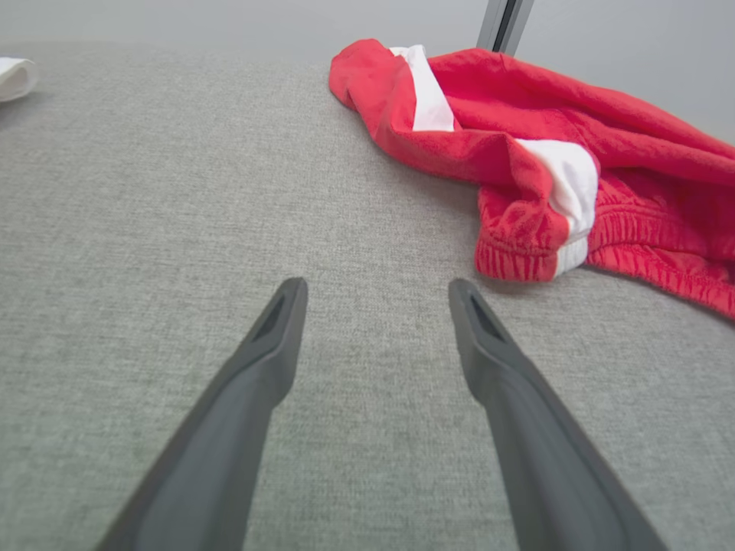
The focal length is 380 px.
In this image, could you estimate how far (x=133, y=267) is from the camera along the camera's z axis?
0.147 m

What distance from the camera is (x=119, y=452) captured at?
0.356 feet

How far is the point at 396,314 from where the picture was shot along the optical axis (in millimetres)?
142

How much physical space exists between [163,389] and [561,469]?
0.113 meters

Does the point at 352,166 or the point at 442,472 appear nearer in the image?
the point at 442,472

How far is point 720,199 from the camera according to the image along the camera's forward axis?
16.0cm

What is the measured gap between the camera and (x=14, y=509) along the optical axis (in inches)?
3.86

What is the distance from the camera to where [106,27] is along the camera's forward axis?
0.575 m

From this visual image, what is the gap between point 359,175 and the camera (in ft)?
0.648

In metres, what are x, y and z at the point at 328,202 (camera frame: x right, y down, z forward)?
(-0.018, -0.035, 0.180)

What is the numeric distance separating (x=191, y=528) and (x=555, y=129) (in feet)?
0.713

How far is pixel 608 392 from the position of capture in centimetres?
13.0

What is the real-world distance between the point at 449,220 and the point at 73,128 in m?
0.213

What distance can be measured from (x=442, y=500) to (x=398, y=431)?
0.074 feet

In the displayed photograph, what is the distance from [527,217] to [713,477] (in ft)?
0.349

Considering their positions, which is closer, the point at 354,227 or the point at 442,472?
the point at 442,472

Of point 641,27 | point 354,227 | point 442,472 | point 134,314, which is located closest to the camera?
point 442,472

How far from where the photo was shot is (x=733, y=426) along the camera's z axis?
0.408ft

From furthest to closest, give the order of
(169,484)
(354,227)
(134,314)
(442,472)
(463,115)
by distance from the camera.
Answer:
(463,115)
(354,227)
(134,314)
(442,472)
(169,484)

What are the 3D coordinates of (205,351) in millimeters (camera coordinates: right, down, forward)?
(-53, 25, 129)

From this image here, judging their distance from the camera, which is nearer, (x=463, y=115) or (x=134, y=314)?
(x=134, y=314)

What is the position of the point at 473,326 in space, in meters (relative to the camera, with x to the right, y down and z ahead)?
(0.024, 0.012, 0.084)

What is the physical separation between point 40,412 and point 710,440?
0.713 feet
